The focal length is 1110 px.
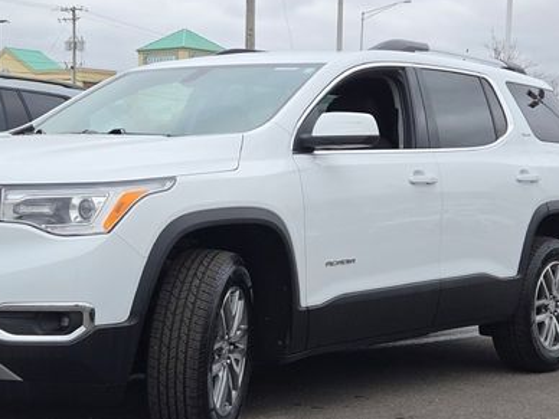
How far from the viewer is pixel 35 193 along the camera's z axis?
4.17 meters

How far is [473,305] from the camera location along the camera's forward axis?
6170 millimetres

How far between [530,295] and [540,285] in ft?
0.58

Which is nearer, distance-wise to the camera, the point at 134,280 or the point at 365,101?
the point at 134,280

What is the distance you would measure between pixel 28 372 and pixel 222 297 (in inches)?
33.7

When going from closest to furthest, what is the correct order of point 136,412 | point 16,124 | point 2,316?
point 2,316 < point 136,412 < point 16,124

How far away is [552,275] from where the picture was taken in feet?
22.3

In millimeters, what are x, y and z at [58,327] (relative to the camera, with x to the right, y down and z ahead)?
(-842, 450, 4176)

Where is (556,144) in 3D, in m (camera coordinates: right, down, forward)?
(1.75, -0.41, 7.13)

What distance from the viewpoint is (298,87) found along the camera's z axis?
211 inches

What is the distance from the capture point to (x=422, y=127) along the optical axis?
600cm

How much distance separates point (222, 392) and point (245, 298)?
42 centimetres

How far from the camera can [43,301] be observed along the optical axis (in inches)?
161

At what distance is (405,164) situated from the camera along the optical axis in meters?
5.70

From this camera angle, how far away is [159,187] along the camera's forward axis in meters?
4.38

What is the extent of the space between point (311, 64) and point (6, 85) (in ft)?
14.1

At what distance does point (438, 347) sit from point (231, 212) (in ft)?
11.1

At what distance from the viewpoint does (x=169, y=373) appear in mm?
4388

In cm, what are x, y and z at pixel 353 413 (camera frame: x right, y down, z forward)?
(36, 100, 543)

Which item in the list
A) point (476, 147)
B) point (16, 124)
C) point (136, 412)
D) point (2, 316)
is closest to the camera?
point (2, 316)

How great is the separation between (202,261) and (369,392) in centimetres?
181

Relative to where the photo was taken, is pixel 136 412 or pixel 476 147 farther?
pixel 476 147

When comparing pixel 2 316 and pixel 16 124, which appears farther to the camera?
pixel 16 124
